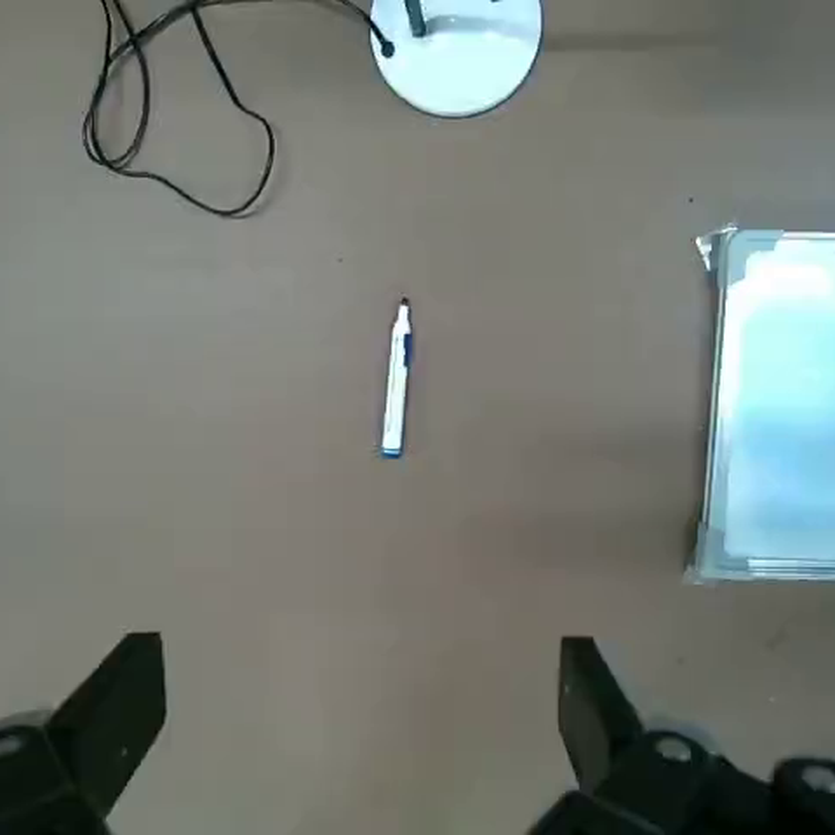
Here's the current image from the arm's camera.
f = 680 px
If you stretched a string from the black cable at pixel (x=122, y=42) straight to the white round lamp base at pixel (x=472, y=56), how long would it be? 0.294 m
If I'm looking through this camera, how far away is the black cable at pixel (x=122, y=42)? 0.563 m
